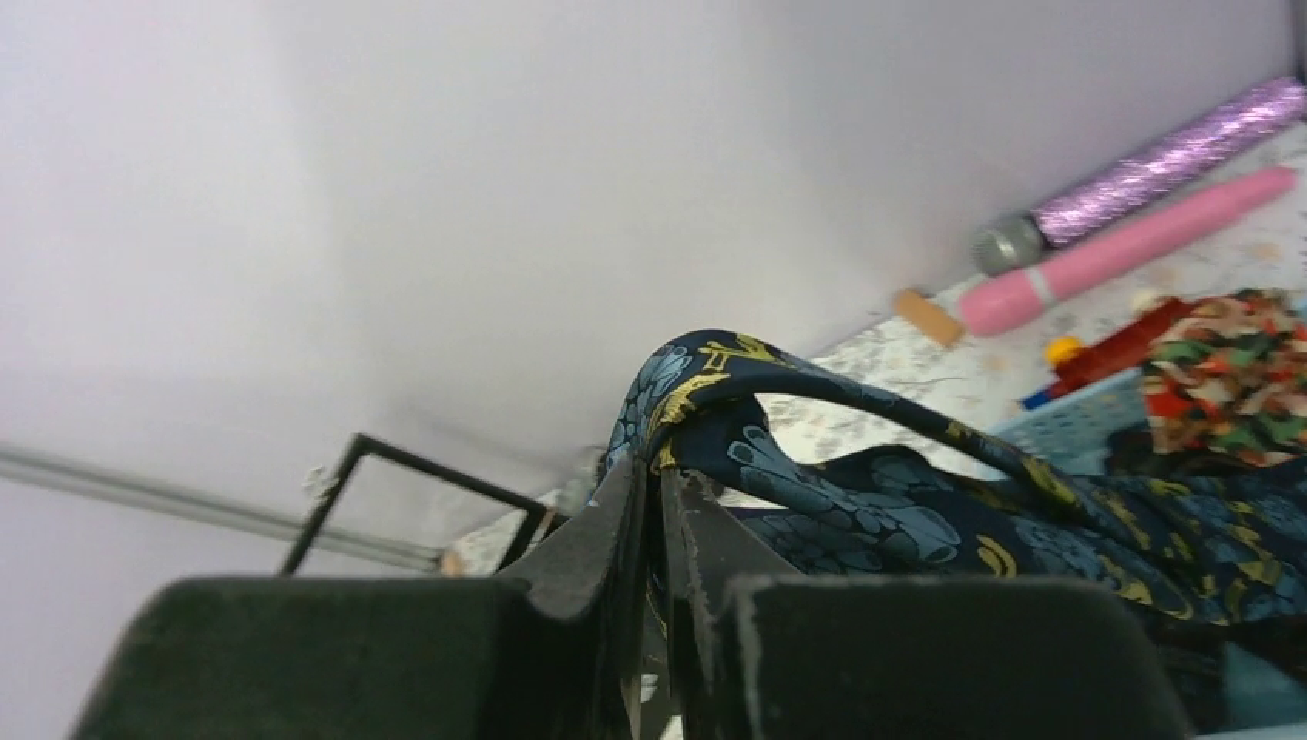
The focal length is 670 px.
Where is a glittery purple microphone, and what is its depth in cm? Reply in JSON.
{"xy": [1264, 111], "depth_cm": 48.5}
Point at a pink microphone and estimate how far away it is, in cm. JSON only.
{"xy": [1010, 299], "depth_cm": 55.8}
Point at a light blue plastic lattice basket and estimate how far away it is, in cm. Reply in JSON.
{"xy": [1059, 432], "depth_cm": 47.9}
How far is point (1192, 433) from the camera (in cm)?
40.0
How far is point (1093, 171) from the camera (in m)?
0.556
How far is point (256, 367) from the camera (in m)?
0.685
